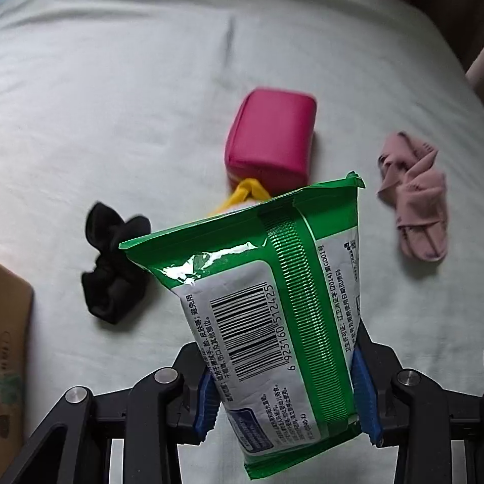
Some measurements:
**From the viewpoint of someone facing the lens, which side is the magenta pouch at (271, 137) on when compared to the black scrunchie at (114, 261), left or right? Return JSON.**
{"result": "left"}

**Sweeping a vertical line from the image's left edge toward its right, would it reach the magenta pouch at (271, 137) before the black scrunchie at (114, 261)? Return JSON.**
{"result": "no"}

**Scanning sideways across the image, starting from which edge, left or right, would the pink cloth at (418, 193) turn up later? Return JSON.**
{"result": "left"}

